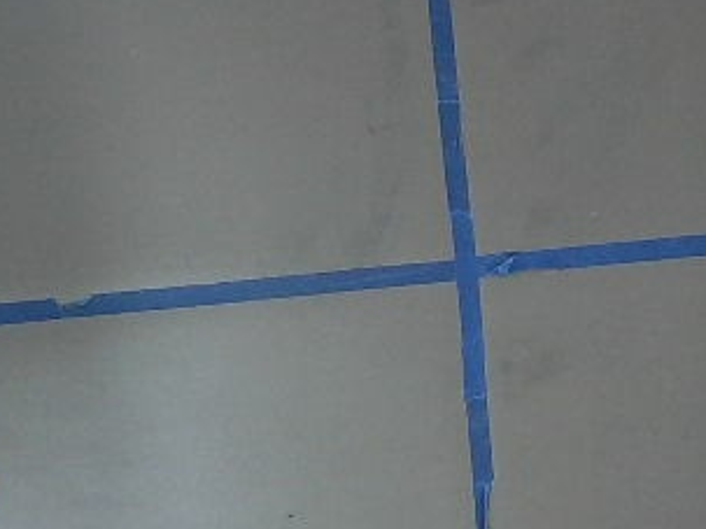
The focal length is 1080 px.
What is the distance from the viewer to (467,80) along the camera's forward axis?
1.599ft

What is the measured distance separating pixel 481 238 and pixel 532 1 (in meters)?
0.109

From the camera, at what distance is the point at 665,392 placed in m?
0.495

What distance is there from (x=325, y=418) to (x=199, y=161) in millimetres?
131

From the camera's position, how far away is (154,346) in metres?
0.506

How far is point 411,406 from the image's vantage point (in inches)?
19.77

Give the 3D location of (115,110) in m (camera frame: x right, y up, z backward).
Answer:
(-0.107, 0.069, -0.497)

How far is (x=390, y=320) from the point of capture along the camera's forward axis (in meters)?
0.499

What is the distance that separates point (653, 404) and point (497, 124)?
14.9 centimetres

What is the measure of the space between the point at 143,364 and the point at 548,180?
0.672 ft

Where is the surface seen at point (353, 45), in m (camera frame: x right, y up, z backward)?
(0.000, 0.098, -0.489)

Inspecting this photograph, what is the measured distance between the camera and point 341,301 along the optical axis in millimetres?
500

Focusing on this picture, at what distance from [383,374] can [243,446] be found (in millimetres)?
74

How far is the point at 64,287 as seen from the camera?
505 millimetres

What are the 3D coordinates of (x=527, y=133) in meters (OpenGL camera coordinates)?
(0.079, 0.059, -0.488)

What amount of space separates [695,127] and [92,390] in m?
0.302

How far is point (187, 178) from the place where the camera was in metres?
0.498

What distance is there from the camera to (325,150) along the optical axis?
0.494 metres
